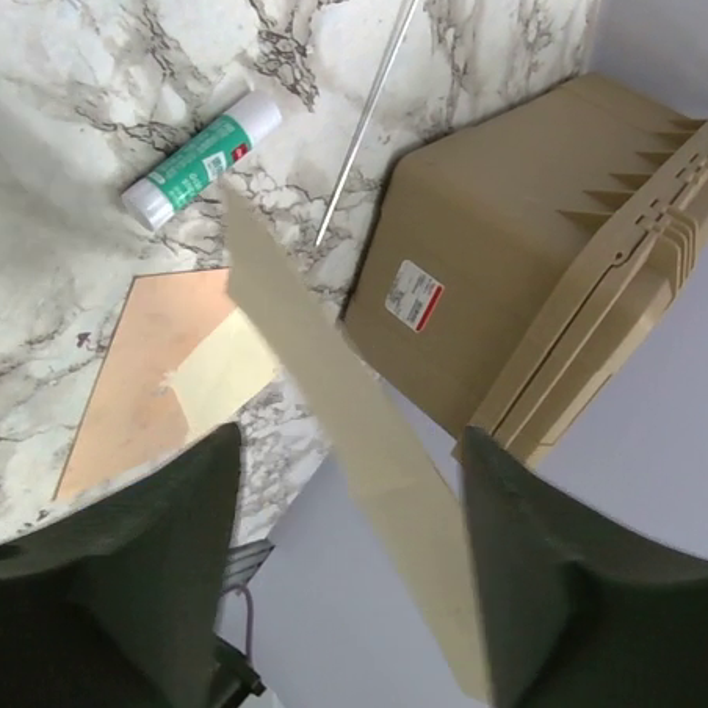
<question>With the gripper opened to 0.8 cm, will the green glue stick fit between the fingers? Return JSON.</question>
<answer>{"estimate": false}</answer>
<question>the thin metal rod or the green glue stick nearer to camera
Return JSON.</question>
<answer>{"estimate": "green glue stick"}</answer>
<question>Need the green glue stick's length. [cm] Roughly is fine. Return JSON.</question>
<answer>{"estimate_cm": 8}</answer>
